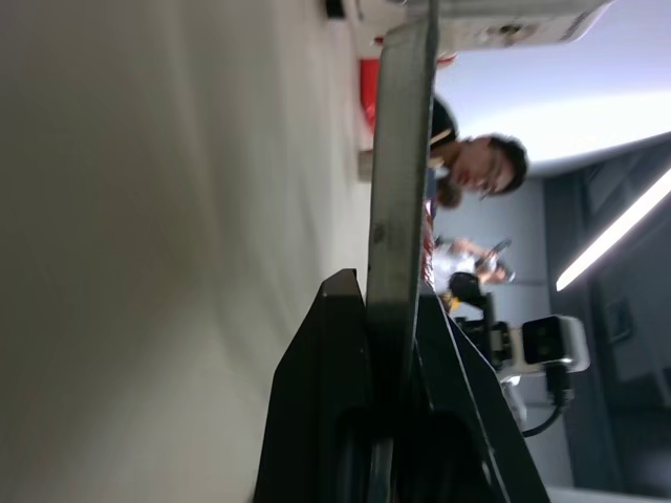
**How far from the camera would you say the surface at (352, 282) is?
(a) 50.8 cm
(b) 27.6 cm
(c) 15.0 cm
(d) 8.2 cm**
(d) 8.2 cm

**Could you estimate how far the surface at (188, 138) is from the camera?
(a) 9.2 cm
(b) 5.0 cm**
(a) 9.2 cm

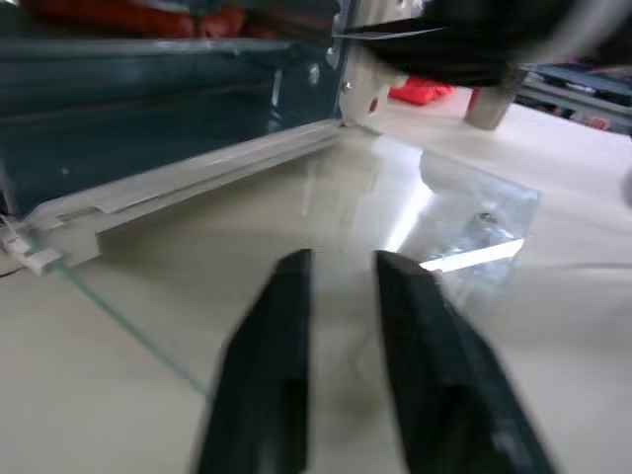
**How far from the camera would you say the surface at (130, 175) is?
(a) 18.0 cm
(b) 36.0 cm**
(a) 18.0 cm

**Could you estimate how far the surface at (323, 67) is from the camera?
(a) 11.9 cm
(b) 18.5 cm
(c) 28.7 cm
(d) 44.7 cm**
(c) 28.7 cm

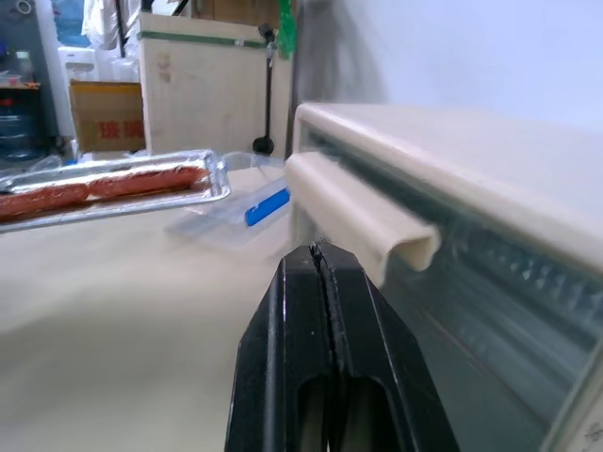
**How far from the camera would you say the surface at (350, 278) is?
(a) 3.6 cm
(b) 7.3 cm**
(b) 7.3 cm

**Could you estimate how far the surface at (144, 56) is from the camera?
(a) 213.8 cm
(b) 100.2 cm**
(b) 100.2 cm

